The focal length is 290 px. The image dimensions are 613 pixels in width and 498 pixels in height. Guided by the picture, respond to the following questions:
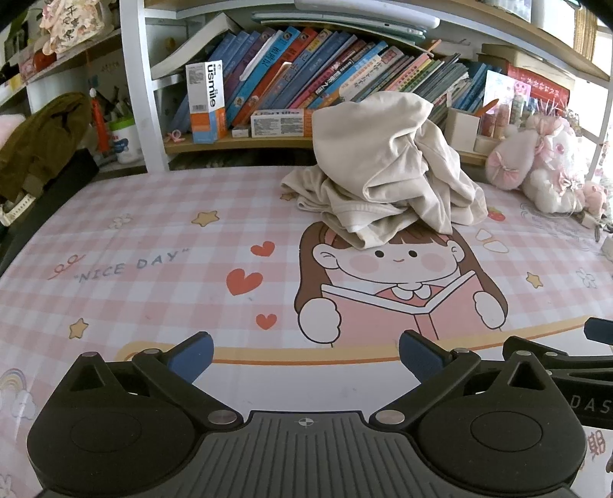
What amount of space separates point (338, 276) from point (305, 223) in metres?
0.091

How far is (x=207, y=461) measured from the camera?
0.139 ft

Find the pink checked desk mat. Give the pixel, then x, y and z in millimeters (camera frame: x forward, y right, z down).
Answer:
[153,238], at (309, -185, -31)

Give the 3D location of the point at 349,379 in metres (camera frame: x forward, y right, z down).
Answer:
(0.185, 0.029, 0.080)

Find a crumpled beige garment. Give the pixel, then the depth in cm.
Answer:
[387,172], 26.5 cm

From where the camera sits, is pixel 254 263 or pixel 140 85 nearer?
pixel 254 263

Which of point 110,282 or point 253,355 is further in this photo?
point 110,282

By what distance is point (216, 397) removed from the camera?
0.571ft

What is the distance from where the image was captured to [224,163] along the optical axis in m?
0.520

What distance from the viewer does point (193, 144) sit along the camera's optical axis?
1.475ft

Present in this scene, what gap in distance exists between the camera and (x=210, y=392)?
17.6 centimetres

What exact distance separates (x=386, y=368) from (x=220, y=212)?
26.8cm

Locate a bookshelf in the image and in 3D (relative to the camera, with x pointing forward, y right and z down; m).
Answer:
[307, 77], at (0.427, -0.001, -0.329)

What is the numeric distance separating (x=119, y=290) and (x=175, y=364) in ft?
0.696

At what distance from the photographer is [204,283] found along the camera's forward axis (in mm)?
255

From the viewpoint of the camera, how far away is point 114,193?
413 millimetres

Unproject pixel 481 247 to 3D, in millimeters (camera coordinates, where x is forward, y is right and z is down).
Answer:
(298, 208, -20)

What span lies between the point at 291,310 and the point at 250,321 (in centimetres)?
3.5

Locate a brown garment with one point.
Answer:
(42, 142)

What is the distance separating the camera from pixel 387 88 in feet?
1.403

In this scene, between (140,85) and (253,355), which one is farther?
(140,85)
